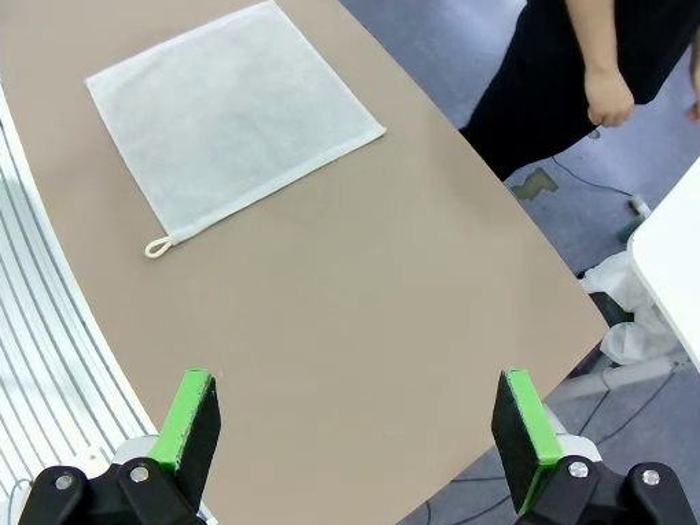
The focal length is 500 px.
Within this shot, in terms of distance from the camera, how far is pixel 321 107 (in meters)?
0.73

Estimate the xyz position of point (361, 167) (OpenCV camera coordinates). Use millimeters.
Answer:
(17, -136, 707)

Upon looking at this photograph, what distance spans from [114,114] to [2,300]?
1.195 ft

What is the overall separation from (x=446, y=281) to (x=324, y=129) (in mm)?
285

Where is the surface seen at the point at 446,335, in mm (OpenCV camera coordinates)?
(127, 96, 641)

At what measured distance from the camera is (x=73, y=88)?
680 mm

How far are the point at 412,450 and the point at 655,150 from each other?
2.19 metres

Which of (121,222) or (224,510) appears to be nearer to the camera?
(224,510)

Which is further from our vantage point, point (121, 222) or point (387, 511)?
point (121, 222)

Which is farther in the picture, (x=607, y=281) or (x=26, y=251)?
(x=607, y=281)

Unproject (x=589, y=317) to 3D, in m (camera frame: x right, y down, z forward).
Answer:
(0.362, 0.084, 0.690)

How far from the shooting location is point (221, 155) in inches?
26.70

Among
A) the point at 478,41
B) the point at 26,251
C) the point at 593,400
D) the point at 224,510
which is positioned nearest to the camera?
the point at 224,510

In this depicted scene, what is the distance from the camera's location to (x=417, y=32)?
6.692ft

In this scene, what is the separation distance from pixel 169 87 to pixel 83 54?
0.19 metres

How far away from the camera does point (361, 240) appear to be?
0.67 meters

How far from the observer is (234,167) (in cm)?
67.5

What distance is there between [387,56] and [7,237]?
0.73 metres

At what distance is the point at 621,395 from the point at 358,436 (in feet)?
4.74

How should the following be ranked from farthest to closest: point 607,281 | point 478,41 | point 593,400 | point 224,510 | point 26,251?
point 478,41, point 593,400, point 607,281, point 26,251, point 224,510

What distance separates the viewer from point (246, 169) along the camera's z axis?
67.7 cm

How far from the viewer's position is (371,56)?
785mm

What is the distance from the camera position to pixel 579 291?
0.70 metres
